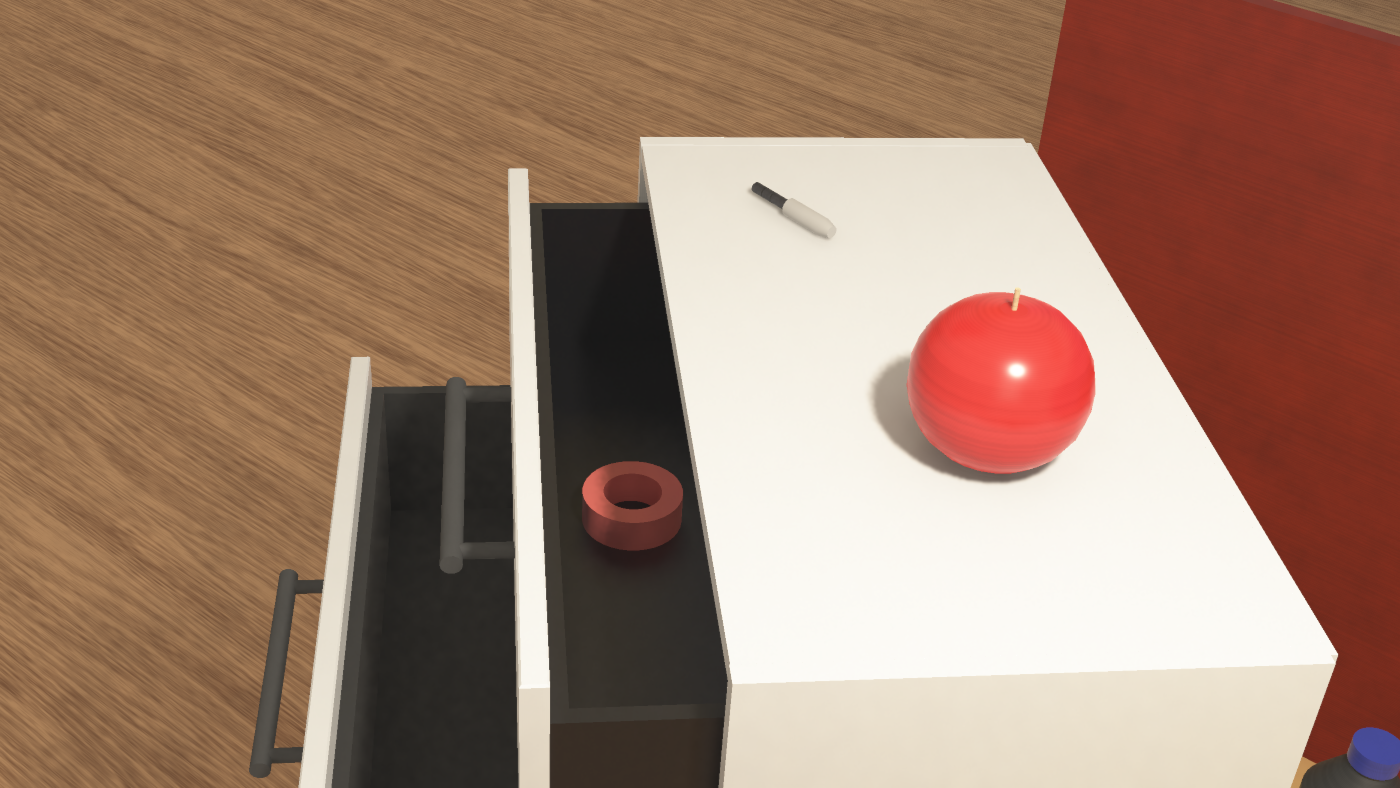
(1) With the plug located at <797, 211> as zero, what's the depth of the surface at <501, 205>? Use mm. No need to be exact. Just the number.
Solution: 2474
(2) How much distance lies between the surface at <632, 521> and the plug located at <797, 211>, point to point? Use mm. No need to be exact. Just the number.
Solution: 197
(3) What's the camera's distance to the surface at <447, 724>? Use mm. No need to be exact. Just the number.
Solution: 970
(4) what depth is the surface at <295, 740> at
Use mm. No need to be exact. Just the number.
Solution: 2173
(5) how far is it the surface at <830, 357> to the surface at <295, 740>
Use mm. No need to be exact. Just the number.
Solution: 1542
